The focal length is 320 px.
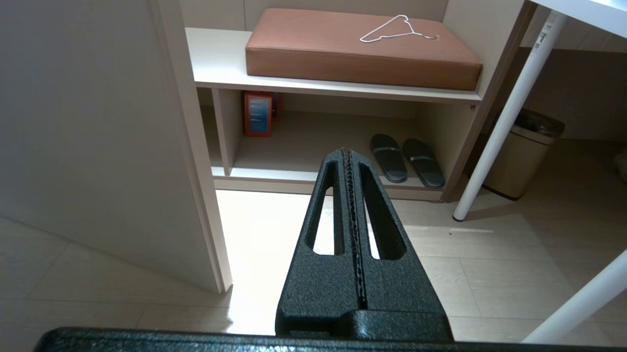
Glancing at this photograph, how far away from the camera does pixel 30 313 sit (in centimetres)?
79.1

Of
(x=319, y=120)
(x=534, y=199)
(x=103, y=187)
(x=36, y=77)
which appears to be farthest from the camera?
(x=319, y=120)

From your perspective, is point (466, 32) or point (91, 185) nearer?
point (91, 185)

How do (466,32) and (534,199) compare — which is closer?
(466,32)

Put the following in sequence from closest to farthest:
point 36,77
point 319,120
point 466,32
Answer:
1. point 36,77
2. point 466,32
3. point 319,120

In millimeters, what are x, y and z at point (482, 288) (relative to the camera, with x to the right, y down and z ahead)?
(482, 320, 898)

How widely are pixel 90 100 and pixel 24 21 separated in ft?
0.43

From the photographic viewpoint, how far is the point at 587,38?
0.85 metres

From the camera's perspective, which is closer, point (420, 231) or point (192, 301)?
point (192, 301)

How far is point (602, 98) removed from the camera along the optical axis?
4.584ft

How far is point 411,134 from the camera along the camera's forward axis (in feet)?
4.49

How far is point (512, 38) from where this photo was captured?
79.1 centimetres

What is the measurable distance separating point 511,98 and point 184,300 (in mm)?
1006

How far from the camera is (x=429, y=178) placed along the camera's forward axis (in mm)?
1135

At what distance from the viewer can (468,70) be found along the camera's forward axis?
0.91 m

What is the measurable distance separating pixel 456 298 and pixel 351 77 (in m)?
0.69

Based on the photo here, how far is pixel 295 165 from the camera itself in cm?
119.1

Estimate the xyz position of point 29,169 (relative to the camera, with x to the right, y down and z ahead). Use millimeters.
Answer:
(-685, -15, 765)

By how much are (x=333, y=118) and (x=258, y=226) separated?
637 millimetres

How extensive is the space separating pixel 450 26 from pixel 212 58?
2.771 ft

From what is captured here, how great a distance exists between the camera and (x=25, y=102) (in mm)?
605

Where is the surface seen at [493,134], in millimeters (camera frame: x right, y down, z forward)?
(506, -119, 887)

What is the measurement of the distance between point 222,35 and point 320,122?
1.704ft
